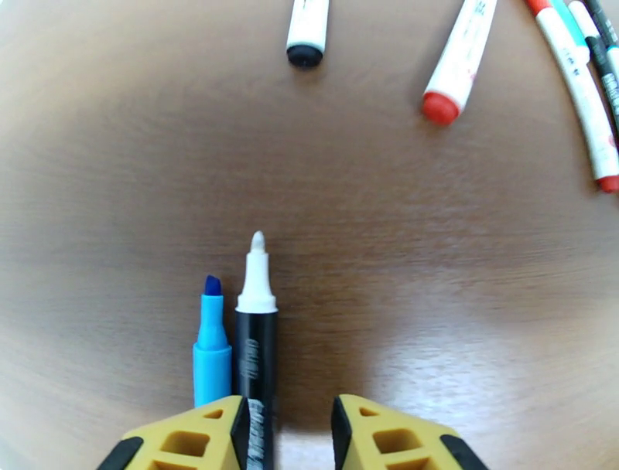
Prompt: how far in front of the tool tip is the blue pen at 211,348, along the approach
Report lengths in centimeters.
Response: 2.2 centimeters

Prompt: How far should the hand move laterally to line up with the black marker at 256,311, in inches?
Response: 0.6 inches left

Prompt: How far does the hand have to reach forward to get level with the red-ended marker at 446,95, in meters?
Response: 0.056 meters

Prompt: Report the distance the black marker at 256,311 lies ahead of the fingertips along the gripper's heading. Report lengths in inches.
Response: 1.0 inches

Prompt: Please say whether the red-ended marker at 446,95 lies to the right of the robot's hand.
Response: Yes

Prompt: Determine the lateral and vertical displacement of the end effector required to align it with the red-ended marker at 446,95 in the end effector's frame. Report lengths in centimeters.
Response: 5.4 centimeters right; 8.7 centimeters up

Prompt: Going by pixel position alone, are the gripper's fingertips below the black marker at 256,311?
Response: Yes

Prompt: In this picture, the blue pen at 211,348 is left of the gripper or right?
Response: Left

